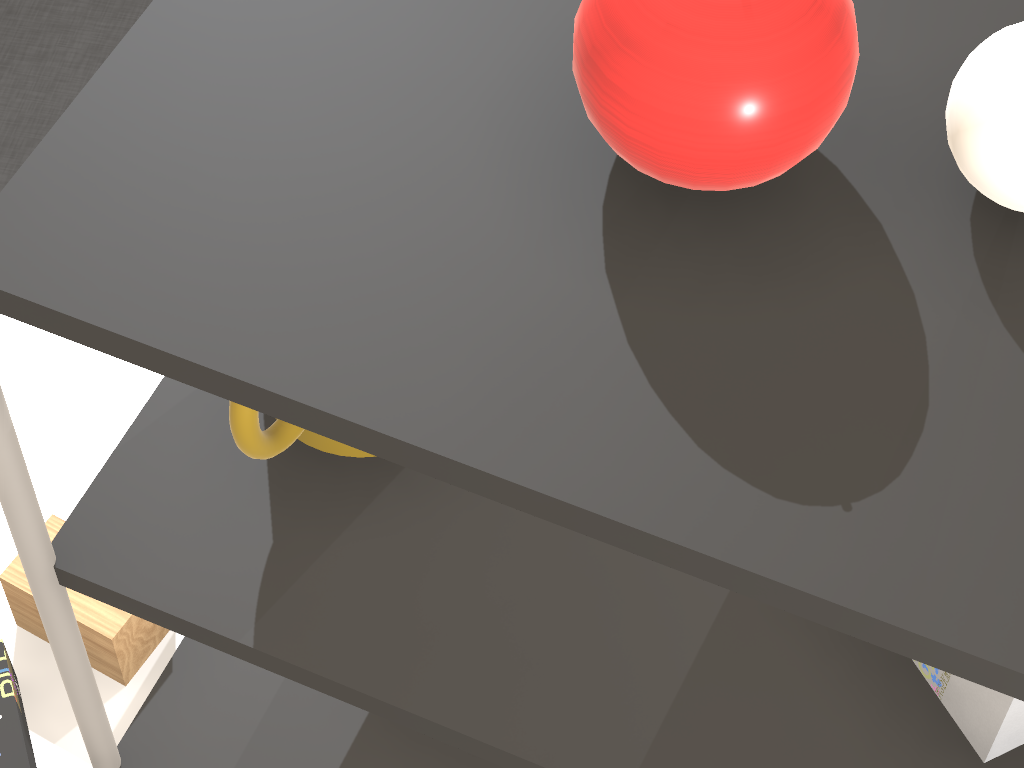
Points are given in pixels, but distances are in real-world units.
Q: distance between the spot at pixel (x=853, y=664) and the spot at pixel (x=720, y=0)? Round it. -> 26 cm.
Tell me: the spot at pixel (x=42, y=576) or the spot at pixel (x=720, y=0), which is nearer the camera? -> The spot at pixel (x=720, y=0).
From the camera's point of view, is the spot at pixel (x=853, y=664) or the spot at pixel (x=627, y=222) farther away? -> The spot at pixel (x=853, y=664).
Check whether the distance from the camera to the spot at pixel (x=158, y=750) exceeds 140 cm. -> No.
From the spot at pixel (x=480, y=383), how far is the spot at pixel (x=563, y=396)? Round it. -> 2 cm.
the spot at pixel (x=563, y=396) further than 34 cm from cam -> Yes.
